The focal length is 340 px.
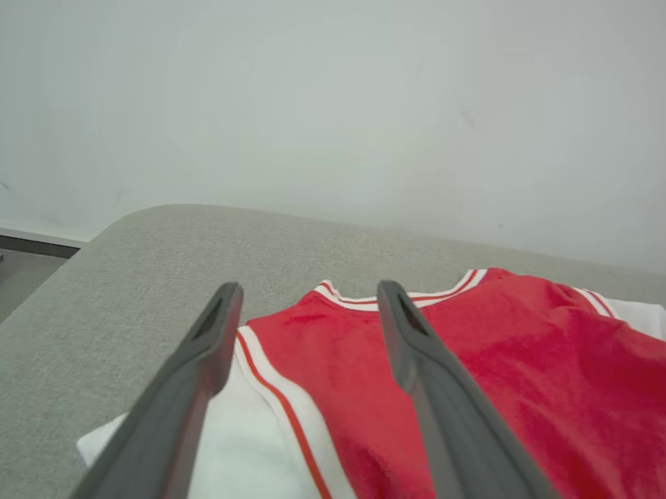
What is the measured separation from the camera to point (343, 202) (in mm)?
657

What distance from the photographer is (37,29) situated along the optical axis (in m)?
0.504

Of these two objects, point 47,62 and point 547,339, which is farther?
point 47,62

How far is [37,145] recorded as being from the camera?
0.612 m

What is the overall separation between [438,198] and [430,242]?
0.299m

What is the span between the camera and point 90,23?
1.641ft

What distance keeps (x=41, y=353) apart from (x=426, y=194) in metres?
0.595

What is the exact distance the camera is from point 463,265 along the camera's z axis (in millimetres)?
338

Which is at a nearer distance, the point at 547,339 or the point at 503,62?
the point at 547,339

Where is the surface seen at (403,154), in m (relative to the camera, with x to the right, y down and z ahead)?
(0.120, -0.163, 0.604)

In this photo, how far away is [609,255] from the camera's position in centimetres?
70.1

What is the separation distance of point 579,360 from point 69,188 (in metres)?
0.857

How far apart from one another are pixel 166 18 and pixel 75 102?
23.6cm

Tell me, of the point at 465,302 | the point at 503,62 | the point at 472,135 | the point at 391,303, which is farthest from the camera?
the point at 472,135

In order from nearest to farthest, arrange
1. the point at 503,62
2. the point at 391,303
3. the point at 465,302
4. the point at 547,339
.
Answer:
1. the point at 391,303
2. the point at 547,339
3. the point at 465,302
4. the point at 503,62

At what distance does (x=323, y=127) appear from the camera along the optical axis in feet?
1.904

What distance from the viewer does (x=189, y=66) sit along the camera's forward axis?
534 mm

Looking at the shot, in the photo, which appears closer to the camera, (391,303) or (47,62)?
(391,303)

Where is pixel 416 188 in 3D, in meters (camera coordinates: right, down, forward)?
(0.150, -0.110, 0.637)

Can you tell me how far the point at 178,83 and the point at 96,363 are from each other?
50.3 cm

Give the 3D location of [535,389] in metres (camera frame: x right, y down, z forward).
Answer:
(0.124, 0.087, 0.214)

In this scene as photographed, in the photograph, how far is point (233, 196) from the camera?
0.657 m

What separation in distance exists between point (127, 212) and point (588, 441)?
78.5 centimetres
